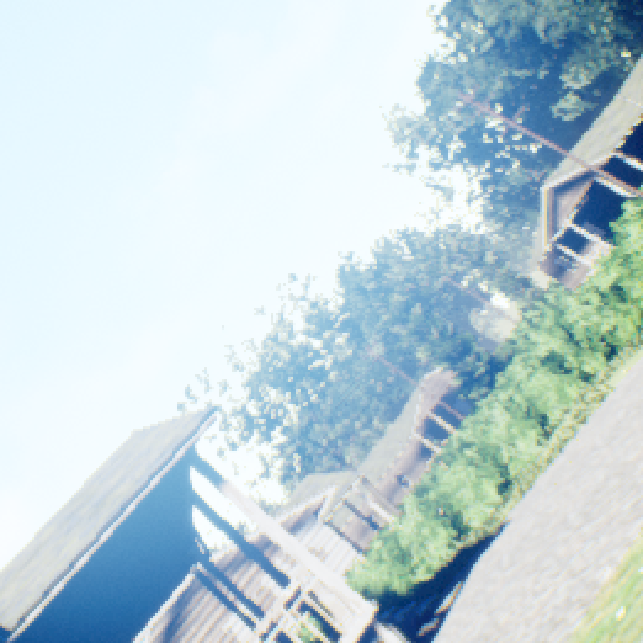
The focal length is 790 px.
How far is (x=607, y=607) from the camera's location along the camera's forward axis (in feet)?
20.3

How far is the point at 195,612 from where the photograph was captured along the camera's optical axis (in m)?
26.8

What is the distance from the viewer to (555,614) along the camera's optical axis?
744 cm

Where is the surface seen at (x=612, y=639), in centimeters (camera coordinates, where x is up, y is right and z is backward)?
(-184, 162, -547)

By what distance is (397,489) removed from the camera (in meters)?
79.5

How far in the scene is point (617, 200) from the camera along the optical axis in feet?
198

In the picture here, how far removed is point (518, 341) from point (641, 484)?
65.1 m

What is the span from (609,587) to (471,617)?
4831 mm

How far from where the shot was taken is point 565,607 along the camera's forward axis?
7350 mm

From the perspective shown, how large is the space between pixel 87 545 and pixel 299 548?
312cm

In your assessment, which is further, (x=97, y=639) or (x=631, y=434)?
(x=97, y=639)

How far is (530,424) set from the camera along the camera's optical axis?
92.9ft

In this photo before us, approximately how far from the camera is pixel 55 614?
12.3 meters

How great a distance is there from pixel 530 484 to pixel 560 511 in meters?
6.74

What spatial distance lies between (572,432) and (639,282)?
303 inches

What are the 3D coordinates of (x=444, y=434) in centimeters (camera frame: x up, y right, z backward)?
(-1037, 1068, -8257)

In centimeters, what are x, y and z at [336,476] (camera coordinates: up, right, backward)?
(-745, 20, -4141)

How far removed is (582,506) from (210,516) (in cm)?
674

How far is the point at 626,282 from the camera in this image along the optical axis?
2543 centimetres
